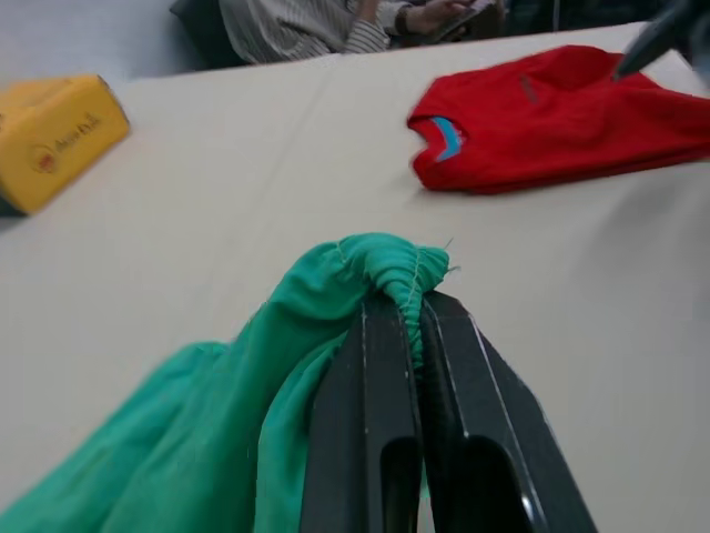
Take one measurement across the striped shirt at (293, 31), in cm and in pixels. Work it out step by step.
Actual size: about 37.7 cm
Opposite edges: (227, 31), (393, 31)
Size in pixels = 393 - 227 = 166 px
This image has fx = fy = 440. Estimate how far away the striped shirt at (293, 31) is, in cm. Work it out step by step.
Distance from the camera = focal length * actual size / size in pixels = 440 * 37.7 / 166 = 99.9 cm
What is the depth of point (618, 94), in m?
0.36
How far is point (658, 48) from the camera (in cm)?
25.4
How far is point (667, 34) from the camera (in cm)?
24.8
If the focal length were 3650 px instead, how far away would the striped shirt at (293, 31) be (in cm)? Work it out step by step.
Distance from the camera = focal length * actual size / size in pixels = 3650 * 37.7 / 166 = 828.9 cm
